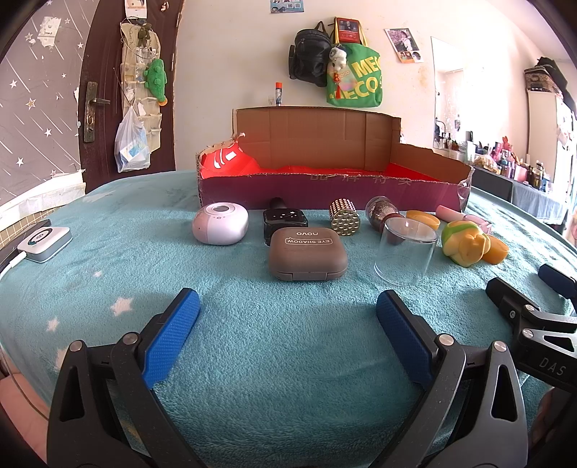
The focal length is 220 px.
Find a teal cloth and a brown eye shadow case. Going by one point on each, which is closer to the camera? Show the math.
Teal cloth: pixel (285, 374), depth ≈ 7.3 cm
Brown eye shadow case: pixel (301, 254), depth ≈ 12.7 cm
Depths: 7.3 < 12.7
Answer: teal cloth
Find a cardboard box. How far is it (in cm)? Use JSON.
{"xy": [325, 142], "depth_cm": 45.0}
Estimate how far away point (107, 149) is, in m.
0.685
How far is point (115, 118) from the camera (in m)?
0.690
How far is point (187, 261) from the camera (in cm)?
14.6
